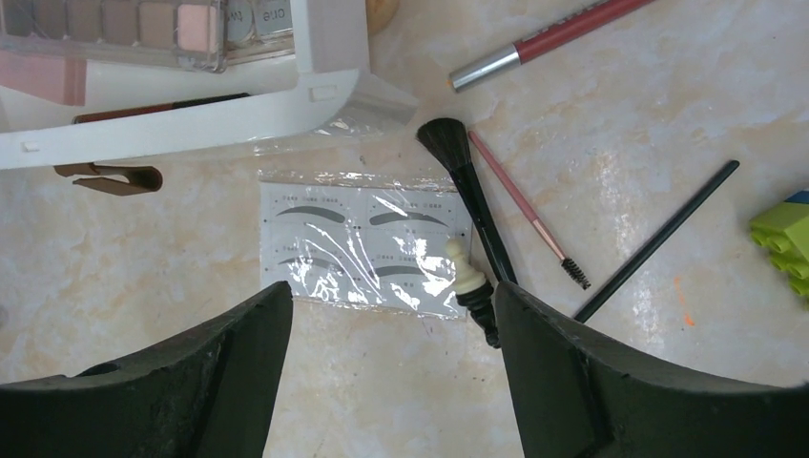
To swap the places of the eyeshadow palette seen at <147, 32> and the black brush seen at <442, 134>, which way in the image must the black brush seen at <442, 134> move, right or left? Left
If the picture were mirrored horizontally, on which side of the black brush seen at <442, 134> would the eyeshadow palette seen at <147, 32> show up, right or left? Right
